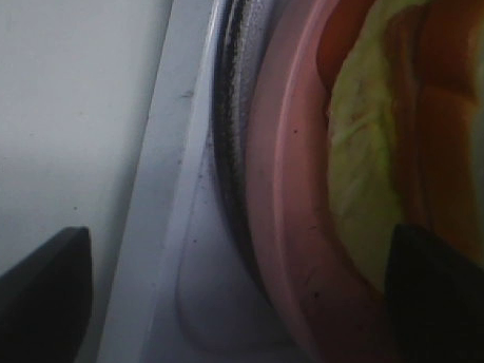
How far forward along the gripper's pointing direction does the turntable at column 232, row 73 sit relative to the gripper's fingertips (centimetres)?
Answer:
7.2 centimetres
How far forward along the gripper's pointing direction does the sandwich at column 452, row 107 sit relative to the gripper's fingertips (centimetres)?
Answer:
7.7 centimetres
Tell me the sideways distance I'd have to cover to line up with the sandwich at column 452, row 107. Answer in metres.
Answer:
0.078 metres right
